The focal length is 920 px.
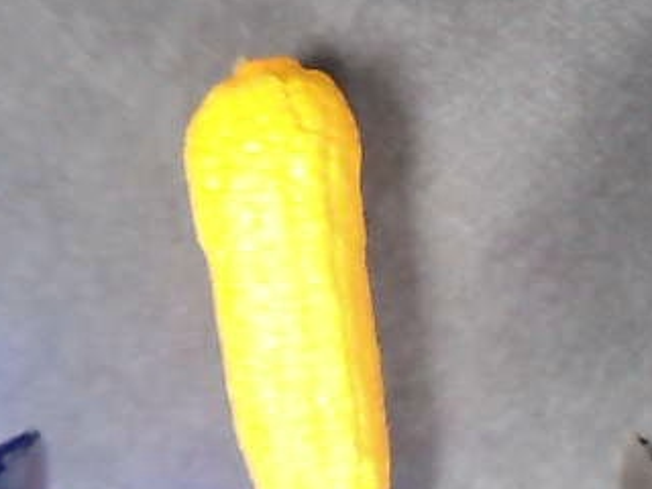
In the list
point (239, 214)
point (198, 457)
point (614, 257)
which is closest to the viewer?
point (239, 214)

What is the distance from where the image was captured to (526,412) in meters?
0.246

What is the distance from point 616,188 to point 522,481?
0.083 meters

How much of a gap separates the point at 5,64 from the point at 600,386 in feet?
0.626

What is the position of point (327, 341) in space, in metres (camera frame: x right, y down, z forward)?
(0.000, 0.024, 0.222)

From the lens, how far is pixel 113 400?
0.883 ft

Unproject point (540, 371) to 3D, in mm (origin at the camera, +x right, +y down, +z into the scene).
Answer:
(58, 34, 245)

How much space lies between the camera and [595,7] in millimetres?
239

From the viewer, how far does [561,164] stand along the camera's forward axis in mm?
242

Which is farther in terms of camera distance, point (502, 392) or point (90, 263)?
point (90, 263)

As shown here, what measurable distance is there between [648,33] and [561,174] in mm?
41

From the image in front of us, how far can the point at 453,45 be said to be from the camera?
0.811 ft

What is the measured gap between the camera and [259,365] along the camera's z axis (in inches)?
8.81

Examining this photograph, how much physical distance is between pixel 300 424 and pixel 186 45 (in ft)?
0.368

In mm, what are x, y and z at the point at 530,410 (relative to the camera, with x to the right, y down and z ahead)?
(56, 45, 246)

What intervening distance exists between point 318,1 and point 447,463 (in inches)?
5.21

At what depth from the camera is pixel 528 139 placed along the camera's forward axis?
9.60 inches

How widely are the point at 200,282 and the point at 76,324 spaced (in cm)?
4.0

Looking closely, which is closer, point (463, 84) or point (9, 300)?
point (463, 84)

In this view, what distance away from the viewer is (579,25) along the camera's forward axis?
24.0cm

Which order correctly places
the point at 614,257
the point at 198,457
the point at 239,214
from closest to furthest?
the point at 239,214 < the point at 614,257 < the point at 198,457

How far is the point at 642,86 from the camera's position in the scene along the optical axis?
238mm

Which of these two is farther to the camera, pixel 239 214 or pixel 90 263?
pixel 90 263
